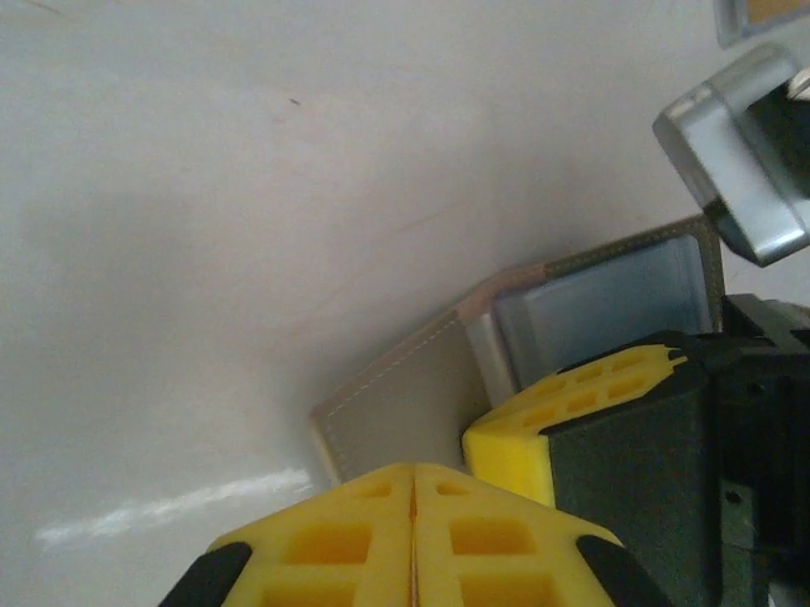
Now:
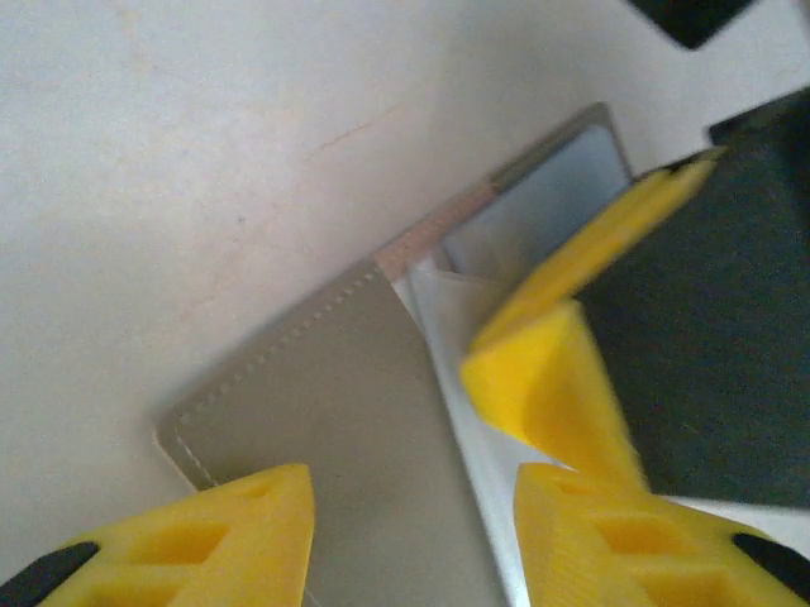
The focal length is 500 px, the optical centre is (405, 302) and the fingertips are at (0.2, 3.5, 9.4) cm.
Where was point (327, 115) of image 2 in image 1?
[397, 211]
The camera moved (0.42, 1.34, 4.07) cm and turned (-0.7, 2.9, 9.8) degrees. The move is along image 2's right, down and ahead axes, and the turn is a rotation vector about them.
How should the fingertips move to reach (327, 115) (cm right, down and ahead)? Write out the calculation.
Same point in image 1: (397, 211)
Lens distortion: small
With the camera's turn undone = (397, 211) rotated by (0.7, -2.9, -9.8) degrees = (356, 209)
Disparity in y = 209 − 115 = 94 px
Pixels from centre = 209 − 302 = -93 px
Depth = (focal length × move down − pixels from centre × move ahead) ÷ disparity = (500 × 1.34 − (-93) × 4.07) ÷ 94 = (670 − (-378.51)) ÷ 94 = 1048.51 ÷ 94 = 11.2 cm
Right of the camera = (x − centre x) × depth ÷ focal length = (327 − 405) × 11.2 ÷ 500 = -1.7 cm
Down from the camera = (y − centre y) × depth ÷ focal length = (115 − 302) × 11.2 ÷ 500 = -4.2 cm
From the fingertips = (right, down, depth) − fingertips = (-1.7, -4.2, 11.2) − (0.2, 3.5, 9.4) = (-1.9, -7.7, 1.8) cm
Would closing now pinch that exact spot? no
